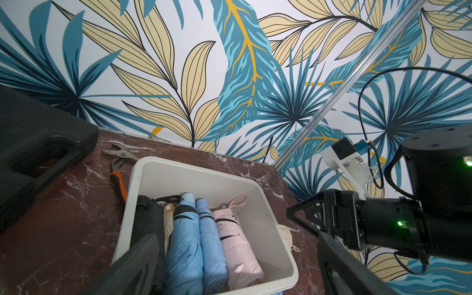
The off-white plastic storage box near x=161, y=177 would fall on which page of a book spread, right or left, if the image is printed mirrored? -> Right.
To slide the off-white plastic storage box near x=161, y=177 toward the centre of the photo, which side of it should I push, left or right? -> Left.
